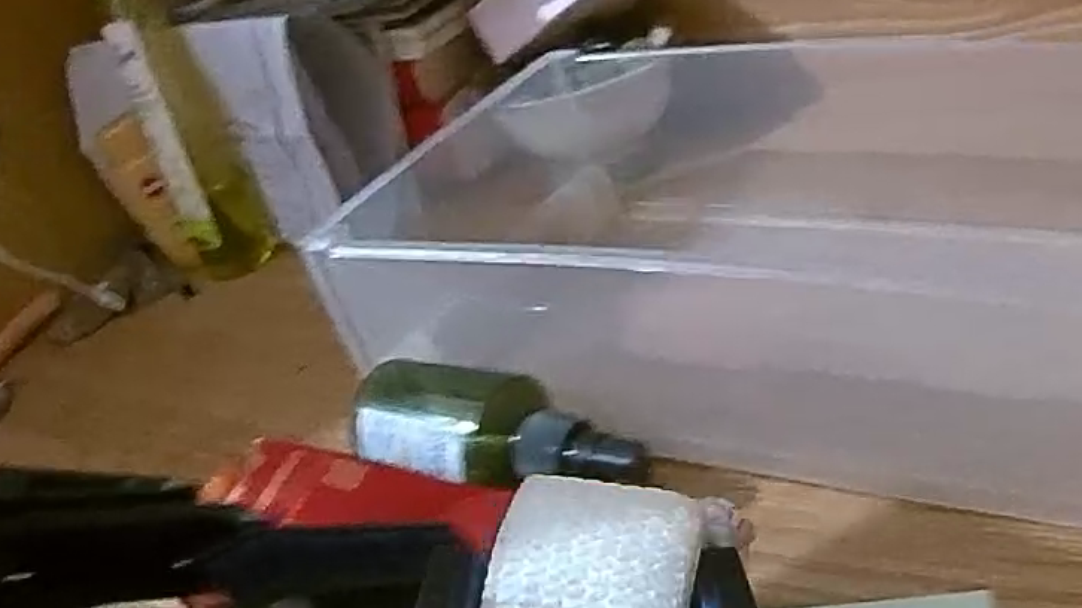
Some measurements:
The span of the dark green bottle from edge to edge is 0.03 metres.
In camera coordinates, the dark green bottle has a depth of 0.26 metres.
